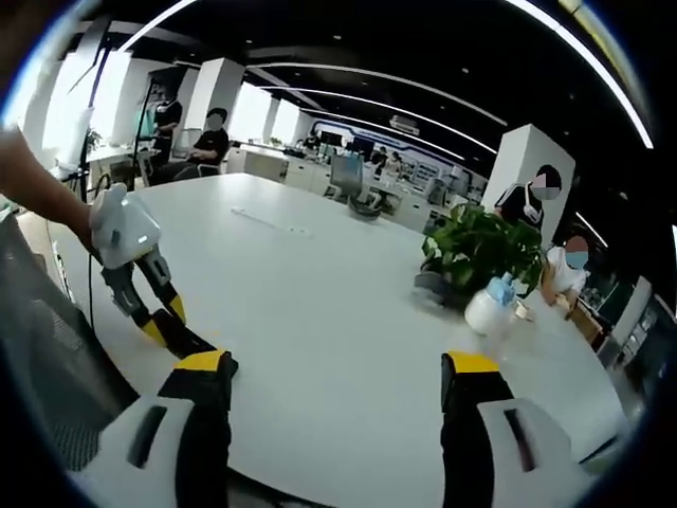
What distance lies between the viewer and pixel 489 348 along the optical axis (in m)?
0.411

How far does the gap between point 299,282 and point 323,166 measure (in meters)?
2.794

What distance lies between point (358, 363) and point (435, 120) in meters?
5.747

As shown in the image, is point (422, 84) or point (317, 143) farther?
point (317, 143)

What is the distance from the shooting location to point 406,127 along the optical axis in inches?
191.09

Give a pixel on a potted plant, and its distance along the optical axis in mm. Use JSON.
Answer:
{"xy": [481, 252], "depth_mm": 474}

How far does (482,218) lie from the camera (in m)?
0.529

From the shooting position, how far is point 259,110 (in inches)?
178.60

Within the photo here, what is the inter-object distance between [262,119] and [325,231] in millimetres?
5544

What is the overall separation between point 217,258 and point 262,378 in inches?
11.95

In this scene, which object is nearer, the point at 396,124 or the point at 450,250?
the point at 450,250

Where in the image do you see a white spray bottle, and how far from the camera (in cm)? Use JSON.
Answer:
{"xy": [491, 309], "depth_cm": 41.8}

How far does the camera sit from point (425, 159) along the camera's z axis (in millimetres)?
4988

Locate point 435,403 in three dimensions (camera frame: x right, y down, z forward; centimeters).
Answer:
(15.3, 23.2, 26.4)

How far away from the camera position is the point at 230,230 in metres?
0.585

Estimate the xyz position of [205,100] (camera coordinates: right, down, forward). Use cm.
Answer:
(-244.0, -287.0, 285.9)

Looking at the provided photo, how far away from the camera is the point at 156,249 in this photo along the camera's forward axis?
0.215m

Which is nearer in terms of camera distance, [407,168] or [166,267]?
[166,267]

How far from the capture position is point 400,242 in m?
0.929
